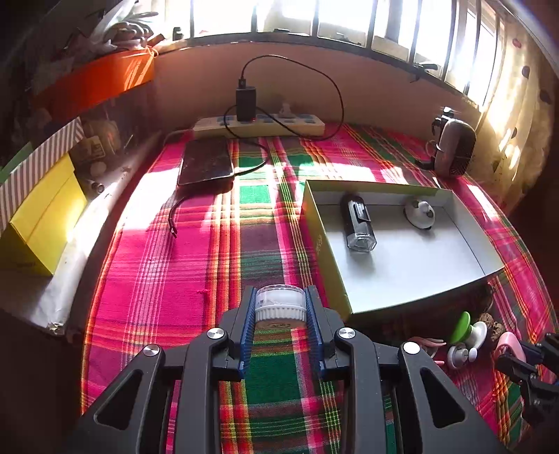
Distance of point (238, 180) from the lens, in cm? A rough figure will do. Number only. 27
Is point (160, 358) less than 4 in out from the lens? yes
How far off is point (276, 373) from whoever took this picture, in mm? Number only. 131
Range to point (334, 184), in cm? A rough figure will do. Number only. 23
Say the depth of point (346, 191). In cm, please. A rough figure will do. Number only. 23
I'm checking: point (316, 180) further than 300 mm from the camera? no
